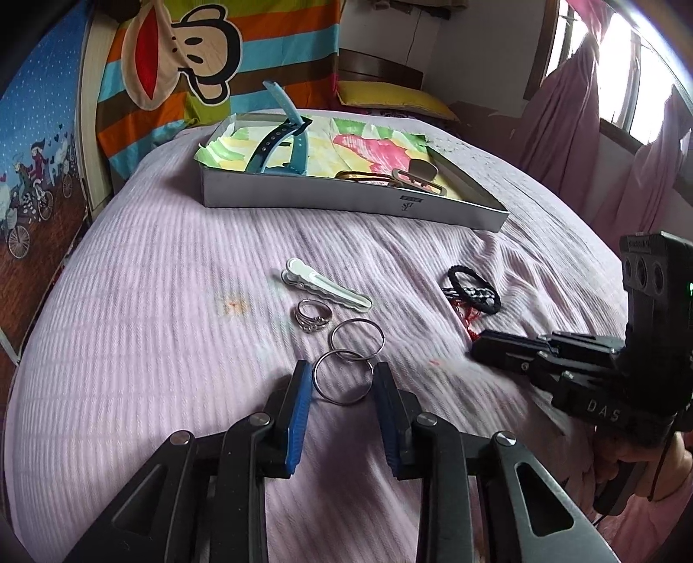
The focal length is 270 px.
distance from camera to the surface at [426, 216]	25.1 cm
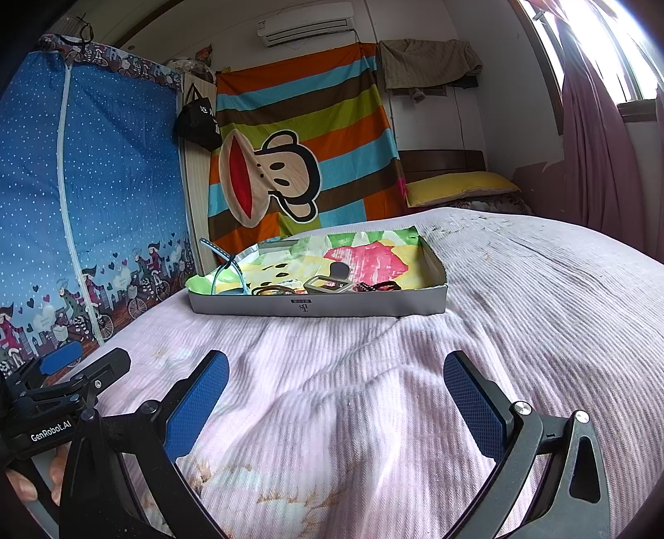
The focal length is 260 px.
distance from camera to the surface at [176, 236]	107.4 cm
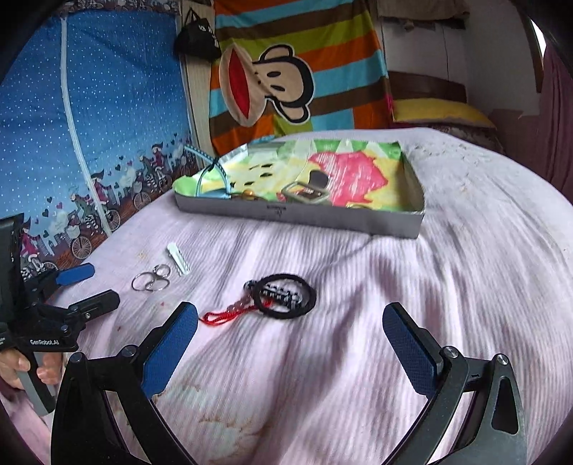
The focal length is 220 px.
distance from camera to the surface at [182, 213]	31.2 cm
